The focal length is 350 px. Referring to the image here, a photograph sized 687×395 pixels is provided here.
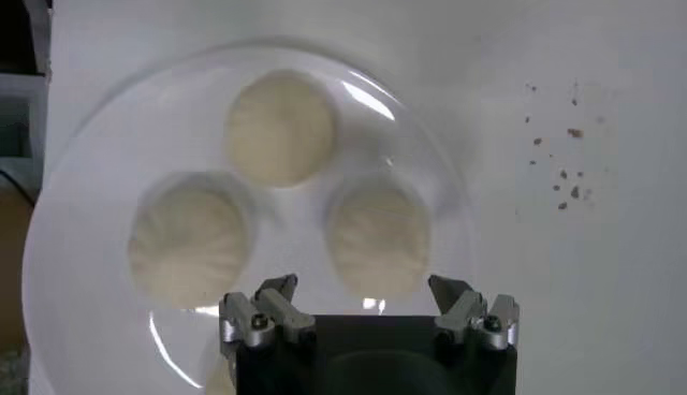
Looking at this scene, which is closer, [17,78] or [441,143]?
[441,143]

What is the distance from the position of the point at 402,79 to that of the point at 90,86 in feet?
0.813

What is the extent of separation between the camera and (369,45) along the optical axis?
30.1cm

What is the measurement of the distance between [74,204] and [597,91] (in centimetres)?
44.9

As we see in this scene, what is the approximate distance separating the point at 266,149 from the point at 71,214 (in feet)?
0.465

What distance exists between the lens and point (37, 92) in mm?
707

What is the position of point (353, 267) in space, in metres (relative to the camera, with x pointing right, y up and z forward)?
(0.005, -0.056, 0.286)

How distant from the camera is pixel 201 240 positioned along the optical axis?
23.3cm

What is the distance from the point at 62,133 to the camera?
264 mm

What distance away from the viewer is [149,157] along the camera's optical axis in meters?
0.258

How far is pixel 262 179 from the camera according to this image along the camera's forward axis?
278mm

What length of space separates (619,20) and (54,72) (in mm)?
499

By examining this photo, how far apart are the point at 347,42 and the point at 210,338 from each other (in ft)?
0.865

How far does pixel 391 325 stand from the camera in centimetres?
15.8

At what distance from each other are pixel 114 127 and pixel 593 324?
42.9 centimetres

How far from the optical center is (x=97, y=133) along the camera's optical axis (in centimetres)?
24.2

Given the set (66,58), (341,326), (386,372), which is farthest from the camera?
(66,58)

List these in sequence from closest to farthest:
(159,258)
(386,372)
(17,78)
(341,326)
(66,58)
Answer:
(386,372) < (341,326) < (159,258) < (66,58) < (17,78)

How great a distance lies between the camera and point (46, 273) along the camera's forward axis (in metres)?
0.237

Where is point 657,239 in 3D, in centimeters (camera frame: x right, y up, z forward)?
(29.5, -3.9, 33.2)

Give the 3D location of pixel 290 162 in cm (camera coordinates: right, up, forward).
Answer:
(-4.5, 2.9, 27.8)

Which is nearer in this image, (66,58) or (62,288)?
(62,288)

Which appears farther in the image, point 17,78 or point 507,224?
point 17,78
